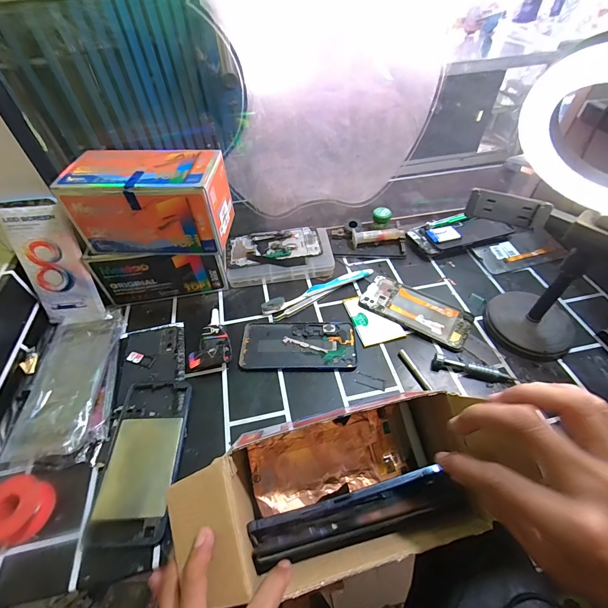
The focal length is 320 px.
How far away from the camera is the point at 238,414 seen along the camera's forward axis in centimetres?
38.3

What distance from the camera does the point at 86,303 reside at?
460mm

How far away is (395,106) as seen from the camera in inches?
17.77

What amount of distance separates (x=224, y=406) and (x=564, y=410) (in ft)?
1.063

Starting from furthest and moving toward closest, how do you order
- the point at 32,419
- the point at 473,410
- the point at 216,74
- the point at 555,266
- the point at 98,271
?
the point at 555,266 → the point at 98,271 → the point at 216,74 → the point at 32,419 → the point at 473,410

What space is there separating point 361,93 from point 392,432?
43.3cm

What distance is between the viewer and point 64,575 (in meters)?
0.287

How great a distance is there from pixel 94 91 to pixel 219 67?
0.497 feet

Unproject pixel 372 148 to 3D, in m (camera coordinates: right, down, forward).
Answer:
(0.106, -0.239, 0.497)

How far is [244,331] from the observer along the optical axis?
45.7 centimetres

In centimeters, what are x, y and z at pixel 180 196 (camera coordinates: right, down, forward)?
(-13.8, -12.0, 36.2)

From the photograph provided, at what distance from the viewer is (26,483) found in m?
0.317

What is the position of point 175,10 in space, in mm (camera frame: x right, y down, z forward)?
(-137, -312, 345)

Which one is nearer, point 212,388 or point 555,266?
point 212,388

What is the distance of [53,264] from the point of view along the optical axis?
1.409 feet

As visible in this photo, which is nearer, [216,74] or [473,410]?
[473,410]

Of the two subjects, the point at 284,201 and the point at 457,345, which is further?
the point at 284,201

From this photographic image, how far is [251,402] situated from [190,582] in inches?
7.78

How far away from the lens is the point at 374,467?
0.299 metres

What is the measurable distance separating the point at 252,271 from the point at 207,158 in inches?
7.06

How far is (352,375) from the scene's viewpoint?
408 mm

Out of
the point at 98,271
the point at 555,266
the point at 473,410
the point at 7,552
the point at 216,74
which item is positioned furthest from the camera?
the point at 555,266

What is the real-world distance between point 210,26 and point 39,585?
576 millimetres
